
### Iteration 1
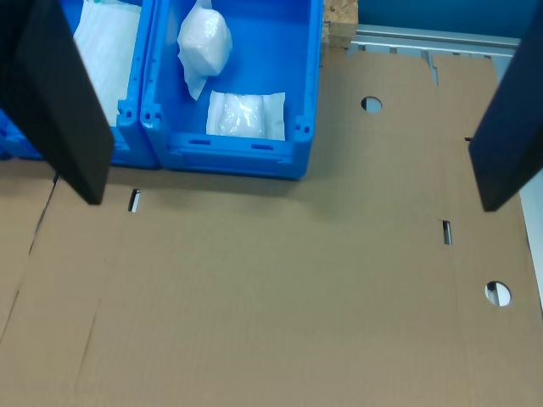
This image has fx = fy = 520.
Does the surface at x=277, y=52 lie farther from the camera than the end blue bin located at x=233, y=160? Yes.
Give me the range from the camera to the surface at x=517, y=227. 21.1 in.
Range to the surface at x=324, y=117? 23.5 in.
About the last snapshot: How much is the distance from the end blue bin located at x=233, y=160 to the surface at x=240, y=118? 2.1 in.
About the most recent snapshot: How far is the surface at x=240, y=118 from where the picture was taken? 21.0 in.

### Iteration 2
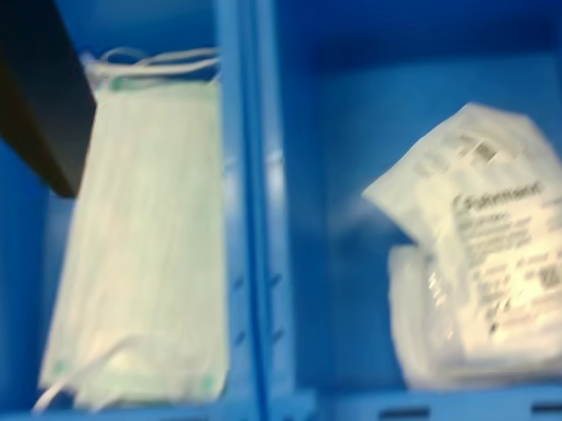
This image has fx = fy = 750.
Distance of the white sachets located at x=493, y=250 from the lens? 12.0 in.
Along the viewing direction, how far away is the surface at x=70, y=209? 16.5 in.
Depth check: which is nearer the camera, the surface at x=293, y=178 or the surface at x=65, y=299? The surface at x=293, y=178.
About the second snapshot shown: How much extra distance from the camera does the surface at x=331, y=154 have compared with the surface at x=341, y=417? 3.7 in.
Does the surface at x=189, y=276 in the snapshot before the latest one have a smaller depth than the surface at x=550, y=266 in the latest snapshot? No.
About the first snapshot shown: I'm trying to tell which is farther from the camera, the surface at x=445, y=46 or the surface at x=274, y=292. The surface at x=445, y=46.
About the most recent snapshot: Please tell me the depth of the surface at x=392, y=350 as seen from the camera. 14.2 in.
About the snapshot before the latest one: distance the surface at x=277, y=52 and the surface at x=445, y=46 8.9 in.
